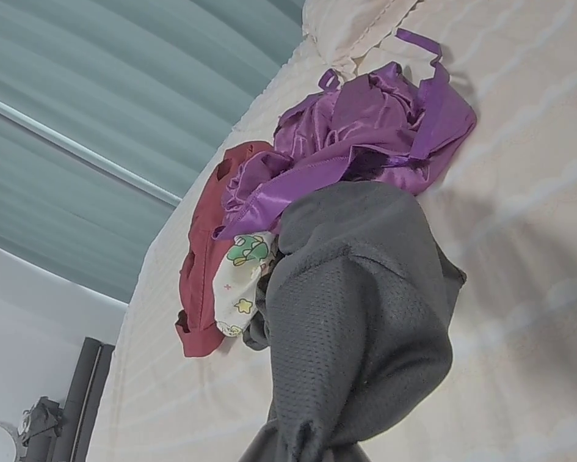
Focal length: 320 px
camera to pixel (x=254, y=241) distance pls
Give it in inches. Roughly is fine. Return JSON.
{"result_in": 14}
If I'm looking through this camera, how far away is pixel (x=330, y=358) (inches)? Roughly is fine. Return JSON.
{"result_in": 3}
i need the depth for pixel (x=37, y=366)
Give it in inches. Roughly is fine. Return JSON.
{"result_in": 86}
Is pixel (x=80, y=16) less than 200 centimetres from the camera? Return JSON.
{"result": true}
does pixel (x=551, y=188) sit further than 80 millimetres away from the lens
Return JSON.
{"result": true}
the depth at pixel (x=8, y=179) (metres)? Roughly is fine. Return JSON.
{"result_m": 1.82}
